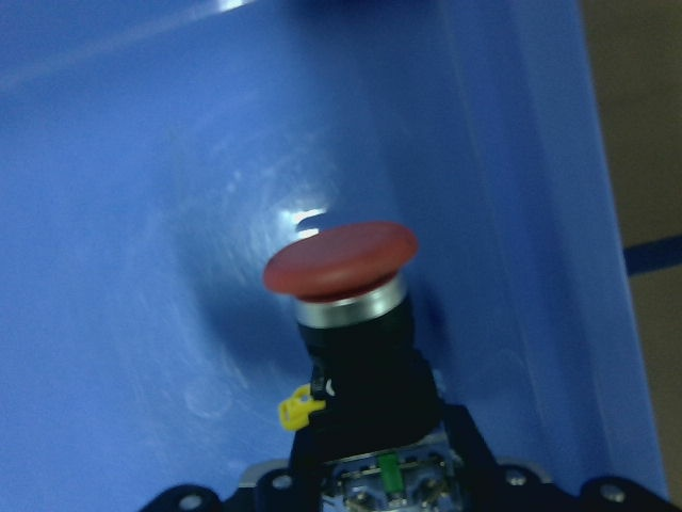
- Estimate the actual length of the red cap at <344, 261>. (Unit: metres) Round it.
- I'd put the red cap at <344, 261> at 0.04 metres.
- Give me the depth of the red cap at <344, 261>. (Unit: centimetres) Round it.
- It's 11 centimetres away.
